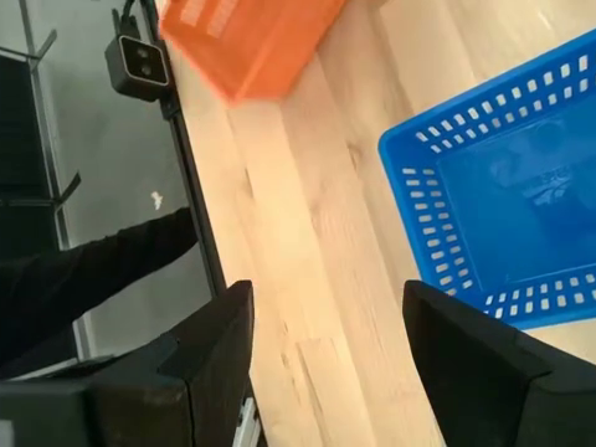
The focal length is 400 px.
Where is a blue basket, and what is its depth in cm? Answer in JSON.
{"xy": [540, 169], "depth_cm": 22.5}
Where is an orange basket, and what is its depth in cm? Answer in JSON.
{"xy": [247, 39], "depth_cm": 33.9}
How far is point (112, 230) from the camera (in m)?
1.77
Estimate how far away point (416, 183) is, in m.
0.23
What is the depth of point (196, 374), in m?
0.06
